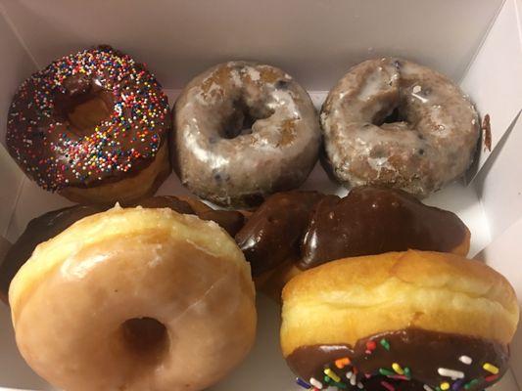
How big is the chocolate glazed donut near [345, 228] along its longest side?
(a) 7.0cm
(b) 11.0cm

b

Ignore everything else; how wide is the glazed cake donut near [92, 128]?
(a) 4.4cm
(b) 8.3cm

b

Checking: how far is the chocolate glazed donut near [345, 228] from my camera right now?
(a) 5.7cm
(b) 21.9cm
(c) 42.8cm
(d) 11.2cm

c

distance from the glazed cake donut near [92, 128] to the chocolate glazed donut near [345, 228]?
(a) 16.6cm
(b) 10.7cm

a

